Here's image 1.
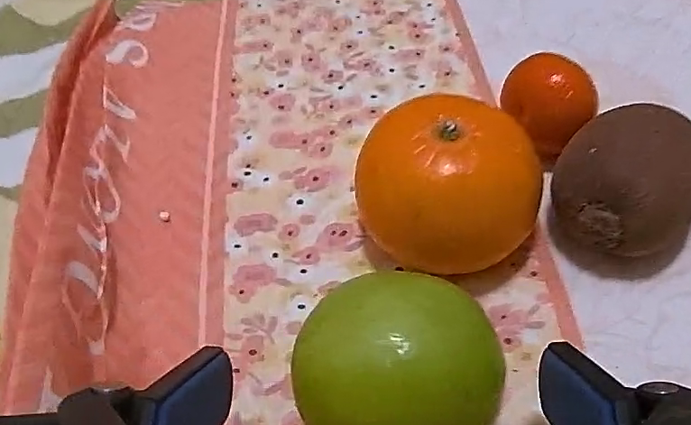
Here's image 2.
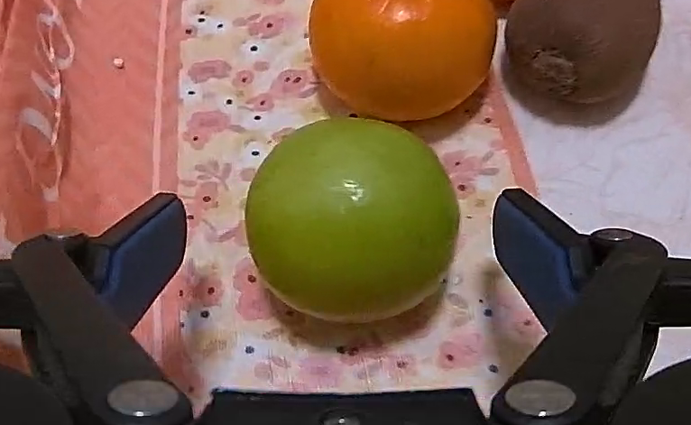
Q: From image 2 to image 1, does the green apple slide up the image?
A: no
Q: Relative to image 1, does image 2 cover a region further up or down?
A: down
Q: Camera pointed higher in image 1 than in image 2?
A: yes
